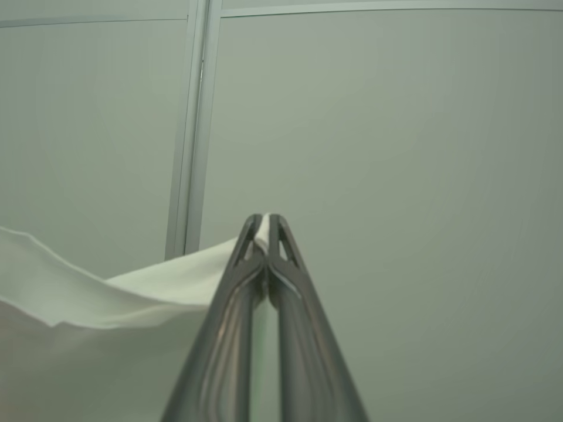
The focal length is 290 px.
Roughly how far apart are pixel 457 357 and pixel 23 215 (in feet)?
3.224

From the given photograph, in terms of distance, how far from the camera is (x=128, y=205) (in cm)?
62.0

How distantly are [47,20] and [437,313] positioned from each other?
1101 mm

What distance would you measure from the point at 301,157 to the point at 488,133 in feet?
1.120

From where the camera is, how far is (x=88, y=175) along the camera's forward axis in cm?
63.2

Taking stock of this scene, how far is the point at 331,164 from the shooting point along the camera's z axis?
566 millimetres

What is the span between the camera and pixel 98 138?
63.3 centimetres

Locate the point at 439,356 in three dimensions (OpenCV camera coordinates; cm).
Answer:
(29.0, 26.6, 53.1)

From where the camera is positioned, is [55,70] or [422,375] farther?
[55,70]

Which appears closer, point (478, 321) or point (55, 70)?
point (478, 321)

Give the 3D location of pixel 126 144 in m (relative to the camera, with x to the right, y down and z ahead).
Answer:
(-0.348, -0.151, 0.626)

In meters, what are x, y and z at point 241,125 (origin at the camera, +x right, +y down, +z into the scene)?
(-0.084, -0.179, 0.595)

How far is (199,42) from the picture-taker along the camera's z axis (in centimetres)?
61.0

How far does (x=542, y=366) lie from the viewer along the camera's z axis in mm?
506

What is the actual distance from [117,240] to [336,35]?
63.2 centimetres

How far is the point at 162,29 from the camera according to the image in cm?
62.5

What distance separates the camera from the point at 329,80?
1.867 ft

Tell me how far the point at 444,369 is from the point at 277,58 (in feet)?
2.242

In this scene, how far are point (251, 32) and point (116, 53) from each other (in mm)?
323

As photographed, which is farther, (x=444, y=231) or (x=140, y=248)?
(x=140, y=248)

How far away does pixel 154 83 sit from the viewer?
24.53 inches
